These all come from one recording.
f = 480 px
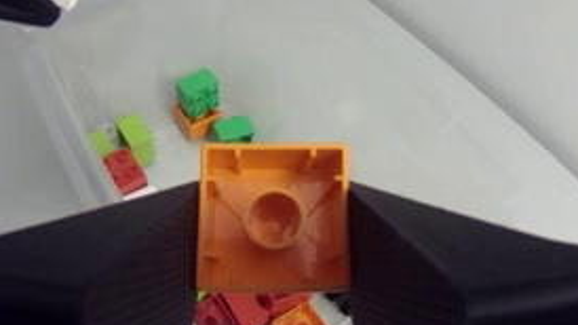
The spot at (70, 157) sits 7.9in from the camera.
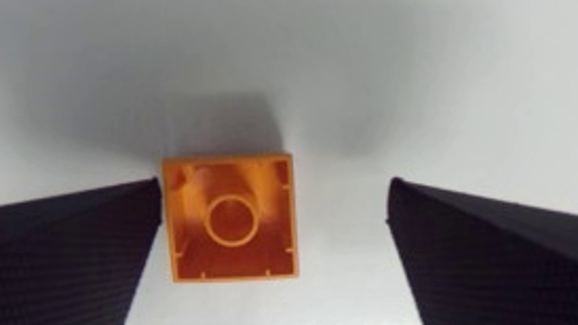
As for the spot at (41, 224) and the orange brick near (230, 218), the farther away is the orange brick near (230, 218).
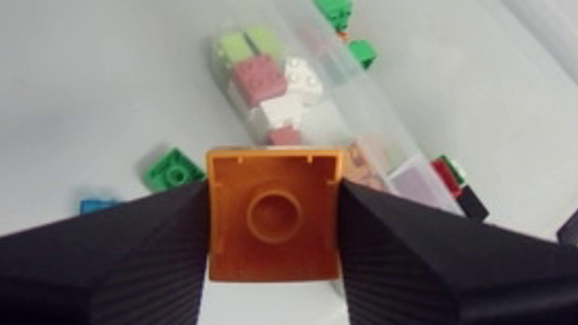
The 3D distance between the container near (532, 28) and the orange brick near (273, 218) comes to 10.8in.
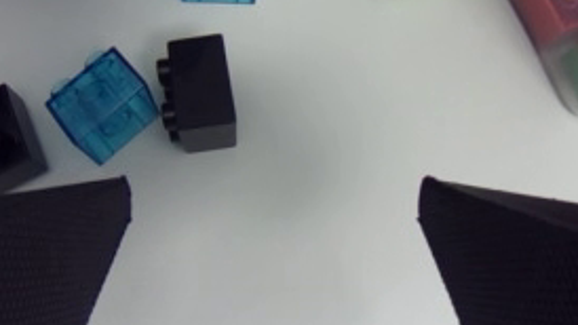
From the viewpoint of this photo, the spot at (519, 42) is 8.0in away.
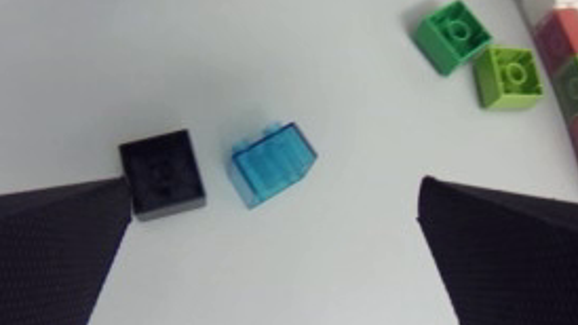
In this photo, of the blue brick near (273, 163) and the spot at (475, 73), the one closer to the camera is the blue brick near (273, 163).
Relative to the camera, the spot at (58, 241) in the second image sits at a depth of 2.7in.
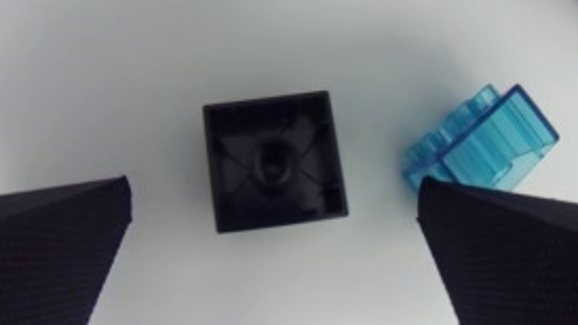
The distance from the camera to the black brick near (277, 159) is 4.6in.
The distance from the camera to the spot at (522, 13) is 5.9in.
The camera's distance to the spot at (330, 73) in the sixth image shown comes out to 5.6in.
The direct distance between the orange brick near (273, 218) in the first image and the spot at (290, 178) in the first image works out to 0.4in.
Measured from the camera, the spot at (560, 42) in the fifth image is 10.1in away.
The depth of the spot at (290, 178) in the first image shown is 4.2in.
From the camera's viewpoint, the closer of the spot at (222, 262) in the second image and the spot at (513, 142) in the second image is the spot at (222, 262) in the second image.
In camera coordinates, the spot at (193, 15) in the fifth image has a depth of 9.8in.
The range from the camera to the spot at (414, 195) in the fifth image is 9.3in.
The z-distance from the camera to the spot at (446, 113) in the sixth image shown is 5.6in.
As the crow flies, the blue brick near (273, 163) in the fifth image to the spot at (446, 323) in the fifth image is 4.6in.
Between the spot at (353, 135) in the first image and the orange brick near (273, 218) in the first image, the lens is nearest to the orange brick near (273, 218) in the first image.
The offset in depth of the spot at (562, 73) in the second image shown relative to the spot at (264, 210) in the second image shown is 0.9in.
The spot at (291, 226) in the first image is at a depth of 4.1in.
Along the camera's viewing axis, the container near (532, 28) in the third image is 11.4in out.
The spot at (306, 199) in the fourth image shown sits 7.0in from the camera.
